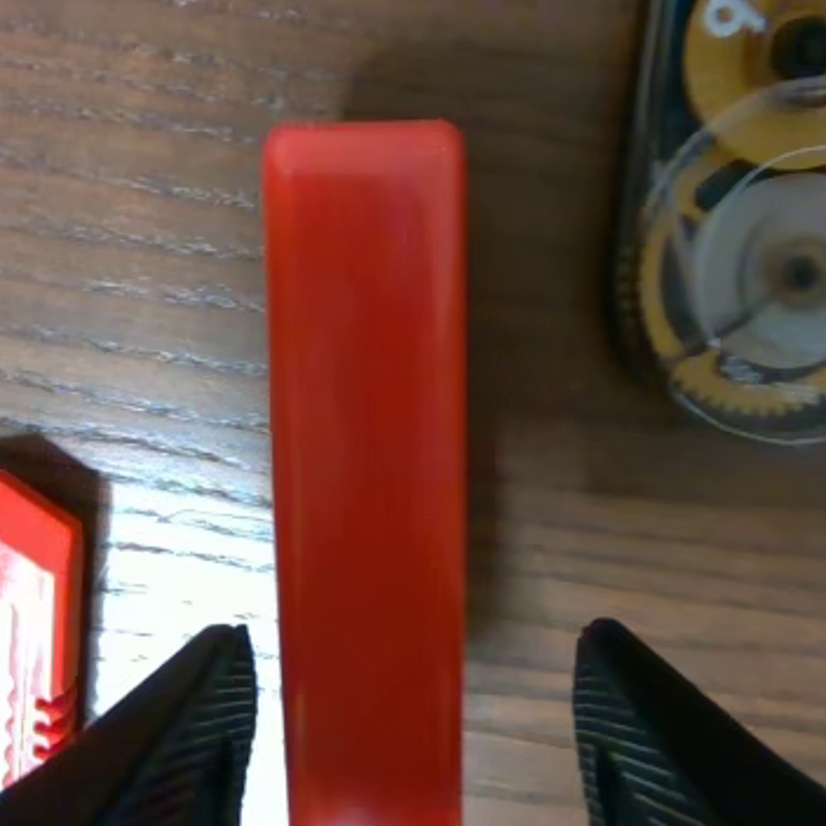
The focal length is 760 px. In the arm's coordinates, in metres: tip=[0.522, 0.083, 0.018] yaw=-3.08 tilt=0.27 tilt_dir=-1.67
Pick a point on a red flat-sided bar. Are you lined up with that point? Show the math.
Red flat-sided bar: pixel (364, 181)
Going straight down, the gripper lands at: (411, 680)
Offset right in the image ~ -0.005 m
Offset up in the image ~ 0.060 m
Image right, in the arm's axes = (cos(yaw), sin(yaw)) = (cos(-3.08), sin(-3.08)) = (-0.998, -0.062)
Image up, in the arm's axes = (-sin(yaw), cos(yaw)) = (0.062, -0.998)
Move = offset right * image right + offset up * image up = -0.005 * (-0.998, -0.062) + 0.060 * (0.062, -0.998) = (0.009, -0.060) m
Goal = tip + move = (0.522, 0.083) + (0.009, -0.060) = (0.531, 0.023) m
Distance to move = sqrt(0.009**2 + (-0.060)**2) = 0.061 m
Lined up (within 0.02 m)? 0.061 >= 0.02, so no
